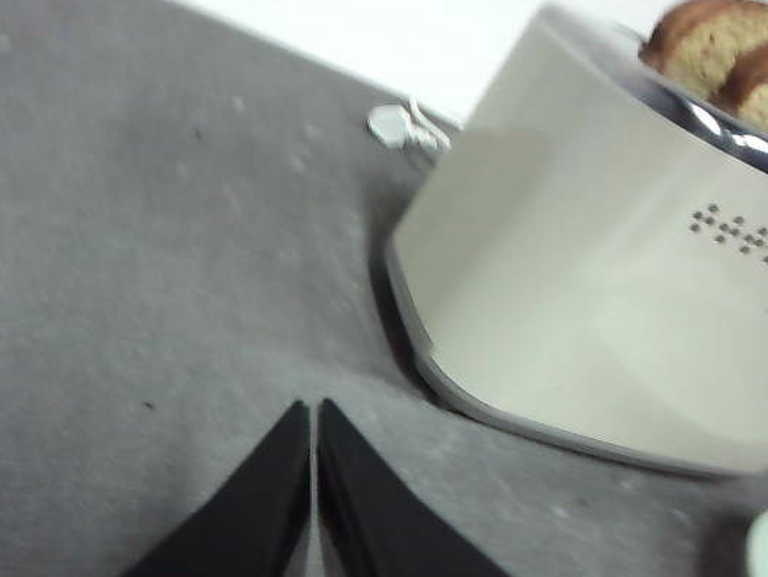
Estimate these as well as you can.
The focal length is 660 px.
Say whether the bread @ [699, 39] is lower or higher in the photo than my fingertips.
In the photo, the bread @ [699, 39] appears higher than the fingertips.
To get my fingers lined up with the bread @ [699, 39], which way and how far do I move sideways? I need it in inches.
Around 7.3 in to the right.
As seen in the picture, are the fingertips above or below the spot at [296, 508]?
The fingertips appear above the spot at [296, 508] in the picture.
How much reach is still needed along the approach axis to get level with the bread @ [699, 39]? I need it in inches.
9.3 in more.
